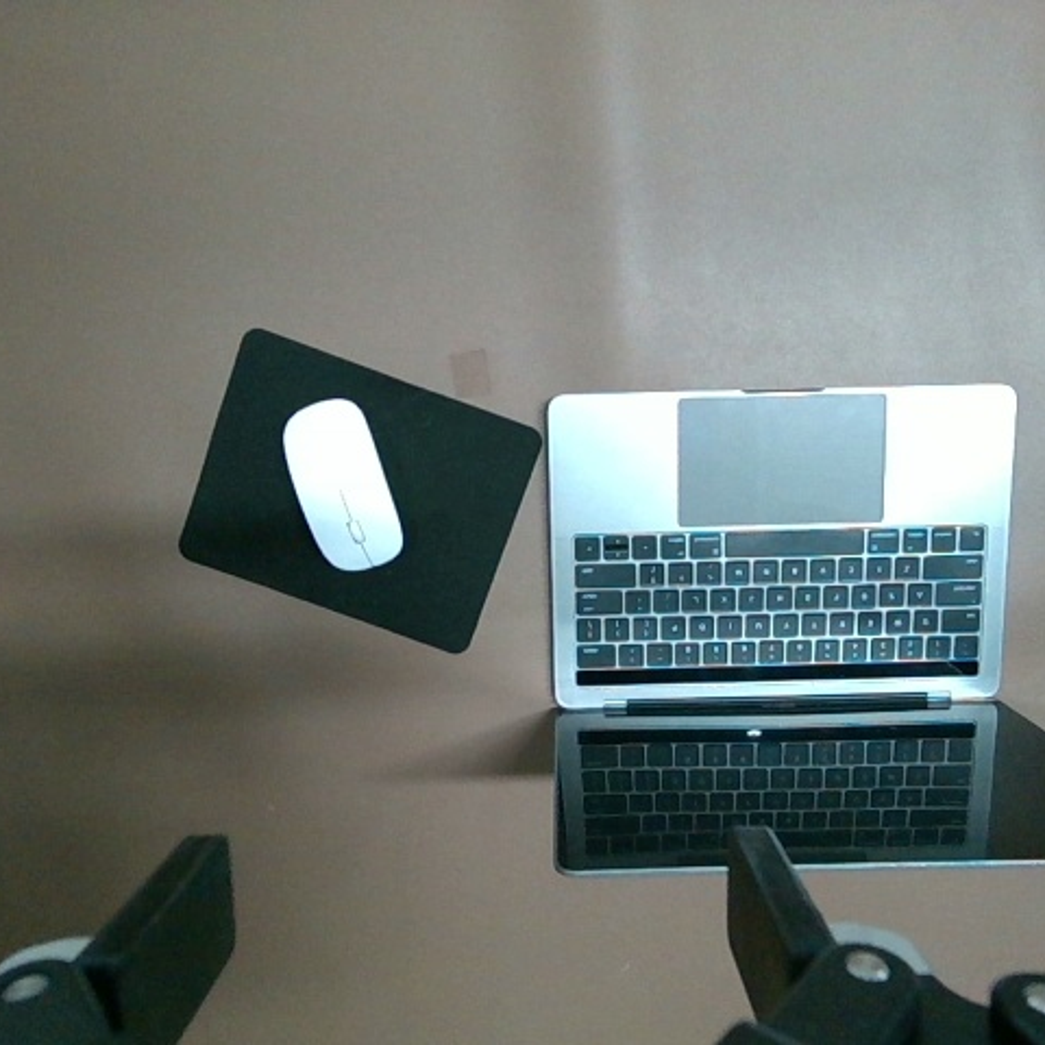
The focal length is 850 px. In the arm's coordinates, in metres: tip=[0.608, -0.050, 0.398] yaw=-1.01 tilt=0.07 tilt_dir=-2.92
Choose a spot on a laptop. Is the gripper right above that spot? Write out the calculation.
Laptop: pixel (780, 560)
Where the gripper would land: (537, 530)
Error right in the picture ≈ 0.160 m
Error up in the picture ≈ -0.022 m
Picture right, in the arm's axes = (cos(yaw), sin(yaw)) = (cos(-1.01), sin(-1.01)) = (0.532, -0.847)
Picture up, in the arm's axes = (-sin(yaw), cos(yaw)) = (0.847, 0.532)
Move = error right × picture right + error up × picture up = 0.160 × (0.532, -0.847) + (-0.022) × (0.847, 0.532) = (0.066, -0.147) m
Target = tip + move = (0.608, -0.050) + (0.066, -0.147) = (0.674, -0.197) m
Length of the move = √(0.066² + (-0.147)²) = 0.161 m
Lined up (within 0.02 m)? 0.161 ≥ 0.02, so no
